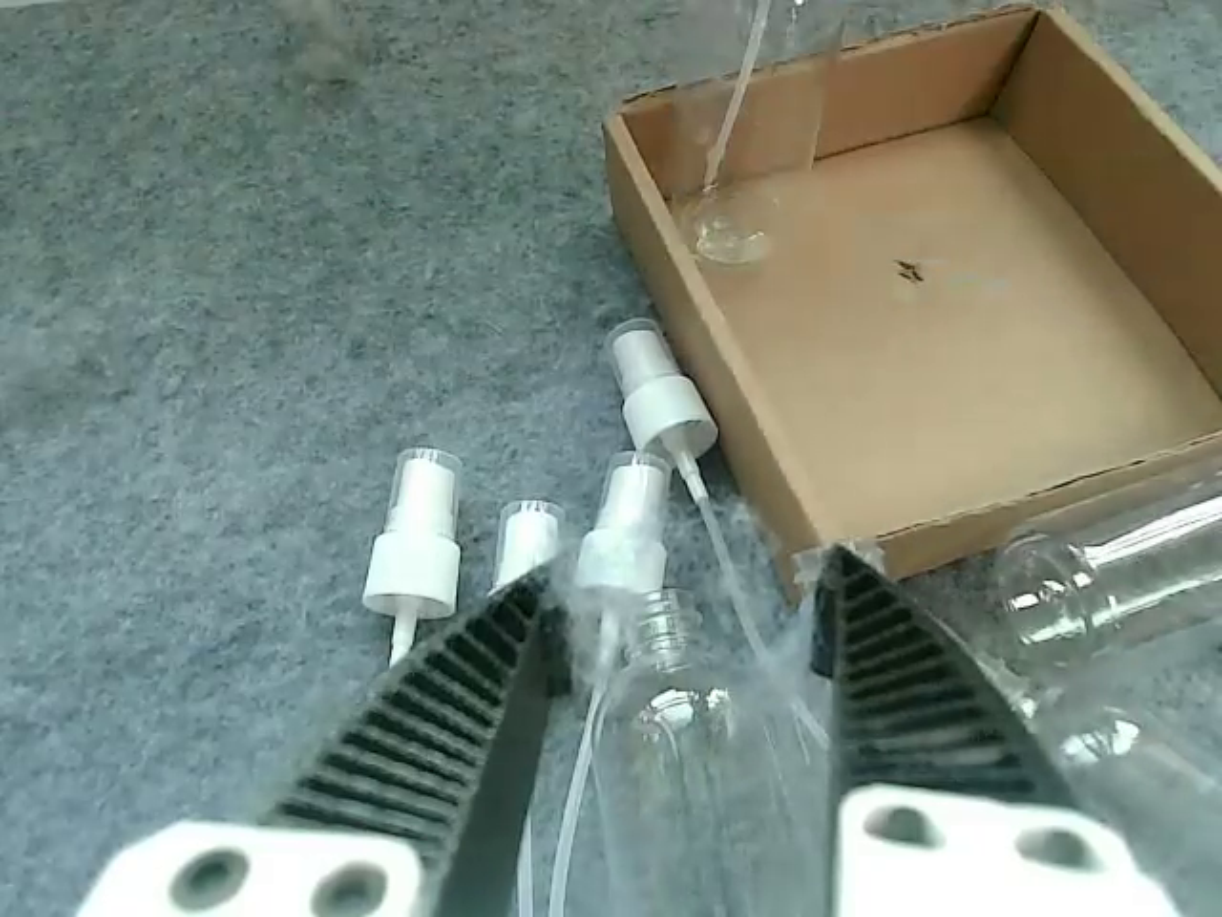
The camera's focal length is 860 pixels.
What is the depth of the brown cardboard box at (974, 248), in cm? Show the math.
Actual size ≈ 15.8 cm
Endpoints: (692, 376), (1198, 148)
Apparent size = √((1198 − 692)² + (376 − 148)²) = 555 px
Distance from the camera = focal length × actual size ÷ apparent size = 860 × 15.8 ÷ 555 = 24.5 cm
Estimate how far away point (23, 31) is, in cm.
34.1
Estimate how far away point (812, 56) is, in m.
0.223
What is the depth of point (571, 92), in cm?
32.0
